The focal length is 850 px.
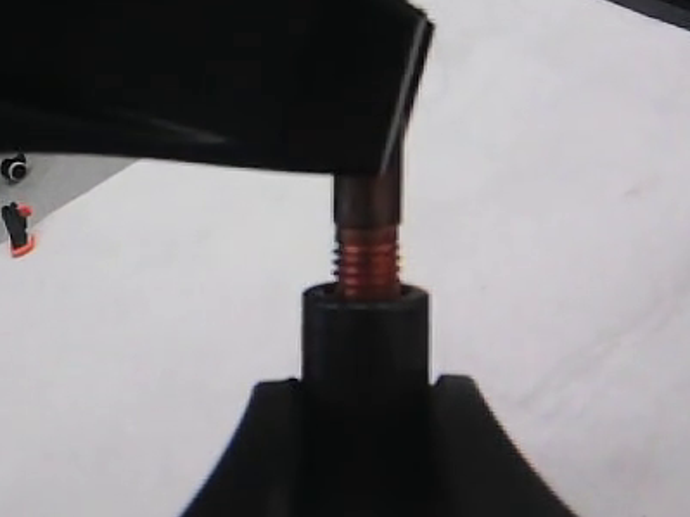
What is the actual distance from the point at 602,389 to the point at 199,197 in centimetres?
33.1

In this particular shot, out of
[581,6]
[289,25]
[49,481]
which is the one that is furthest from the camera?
[581,6]

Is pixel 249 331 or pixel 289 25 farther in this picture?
pixel 249 331

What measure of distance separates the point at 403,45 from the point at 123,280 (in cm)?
52.6

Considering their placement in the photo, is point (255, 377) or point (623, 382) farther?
point (255, 377)

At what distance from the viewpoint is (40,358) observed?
56.7 centimetres

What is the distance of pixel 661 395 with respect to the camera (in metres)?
0.411

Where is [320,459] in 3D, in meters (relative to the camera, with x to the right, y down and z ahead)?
(-0.003, 0.025, 0.111)

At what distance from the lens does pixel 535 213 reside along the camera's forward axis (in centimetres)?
51.3

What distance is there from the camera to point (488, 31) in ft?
2.157

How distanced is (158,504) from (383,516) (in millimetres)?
381

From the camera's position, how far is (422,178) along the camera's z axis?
0.567 metres

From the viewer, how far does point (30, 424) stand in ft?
1.738

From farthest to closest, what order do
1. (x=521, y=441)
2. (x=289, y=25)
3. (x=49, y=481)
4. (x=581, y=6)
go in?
1. (x=581, y=6)
2. (x=49, y=481)
3. (x=521, y=441)
4. (x=289, y=25)

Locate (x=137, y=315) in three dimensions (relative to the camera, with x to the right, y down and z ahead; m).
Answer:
(-0.137, 0.037, 0.564)

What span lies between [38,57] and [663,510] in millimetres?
356

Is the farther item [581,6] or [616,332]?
[581,6]

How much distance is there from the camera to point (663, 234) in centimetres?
47.4

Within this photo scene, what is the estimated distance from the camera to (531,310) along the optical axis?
0.467 m

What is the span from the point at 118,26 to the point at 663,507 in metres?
0.355

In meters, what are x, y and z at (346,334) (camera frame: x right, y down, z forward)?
(0.000, 0.009, 0.107)

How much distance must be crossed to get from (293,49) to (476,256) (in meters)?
0.422

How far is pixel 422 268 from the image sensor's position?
51.3 centimetres
